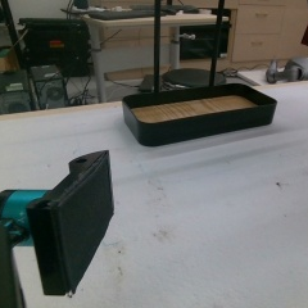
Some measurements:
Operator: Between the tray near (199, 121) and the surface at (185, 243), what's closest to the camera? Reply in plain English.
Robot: The surface at (185, 243) is nearer.
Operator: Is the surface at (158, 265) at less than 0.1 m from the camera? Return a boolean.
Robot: false
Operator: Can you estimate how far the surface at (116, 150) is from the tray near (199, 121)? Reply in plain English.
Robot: That's roughly 0.104 m.
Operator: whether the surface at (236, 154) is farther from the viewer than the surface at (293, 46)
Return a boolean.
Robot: false
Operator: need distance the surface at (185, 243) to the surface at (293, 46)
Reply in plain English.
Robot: The distance is about 3.367 m.
